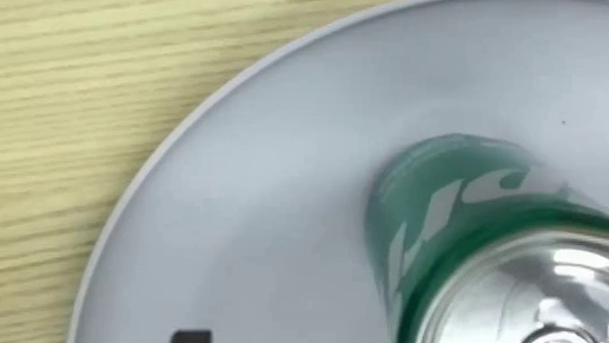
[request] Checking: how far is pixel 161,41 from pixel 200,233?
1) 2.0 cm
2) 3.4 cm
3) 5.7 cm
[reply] 3) 5.7 cm
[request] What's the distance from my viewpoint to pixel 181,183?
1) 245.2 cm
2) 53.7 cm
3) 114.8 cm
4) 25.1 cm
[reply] 4) 25.1 cm
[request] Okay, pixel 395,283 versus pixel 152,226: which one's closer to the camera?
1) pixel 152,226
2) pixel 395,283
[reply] 2) pixel 395,283
